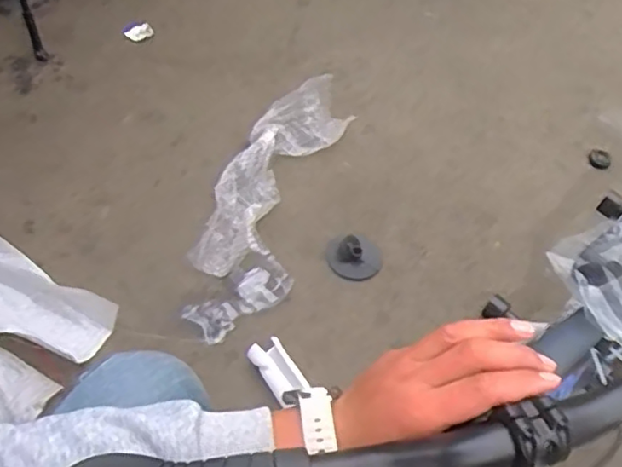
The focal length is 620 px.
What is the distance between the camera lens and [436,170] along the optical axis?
132.0 centimetres

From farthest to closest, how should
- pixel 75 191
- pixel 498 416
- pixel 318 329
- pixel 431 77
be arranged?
pixel 431 77 → pixel 75 191 → pixel 318 329 → pixel 498 416

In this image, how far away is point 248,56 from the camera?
1.517 metres

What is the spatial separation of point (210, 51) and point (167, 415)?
1.208 m

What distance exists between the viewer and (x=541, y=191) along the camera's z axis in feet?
4.358

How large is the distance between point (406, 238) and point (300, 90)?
1.264ft

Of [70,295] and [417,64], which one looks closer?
[70,295]

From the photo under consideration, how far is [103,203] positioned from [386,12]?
3.010ft

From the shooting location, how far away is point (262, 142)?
4.083 ft

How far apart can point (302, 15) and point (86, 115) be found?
593 millimetres

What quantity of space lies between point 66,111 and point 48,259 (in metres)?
0.368

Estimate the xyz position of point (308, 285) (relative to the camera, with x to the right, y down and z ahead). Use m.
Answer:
(-0.005, 0.095, 1.136)

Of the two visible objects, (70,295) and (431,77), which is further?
(431,77)

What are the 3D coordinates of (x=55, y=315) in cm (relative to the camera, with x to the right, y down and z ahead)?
(-42.5, 13.7, 104.1)

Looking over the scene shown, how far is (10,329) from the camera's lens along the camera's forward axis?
1007 millimetres

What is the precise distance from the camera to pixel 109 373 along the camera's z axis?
1.774 ft

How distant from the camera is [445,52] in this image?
1612 mm

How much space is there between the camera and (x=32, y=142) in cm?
128.3

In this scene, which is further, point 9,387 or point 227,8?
point 227,8

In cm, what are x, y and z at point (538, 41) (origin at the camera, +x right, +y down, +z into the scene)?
(59.8, -50.6, 164.4)

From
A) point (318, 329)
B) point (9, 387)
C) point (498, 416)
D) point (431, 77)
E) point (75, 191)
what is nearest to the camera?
point (498, 416)

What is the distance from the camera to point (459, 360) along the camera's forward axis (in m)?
0.424

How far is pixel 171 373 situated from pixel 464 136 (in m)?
1.036
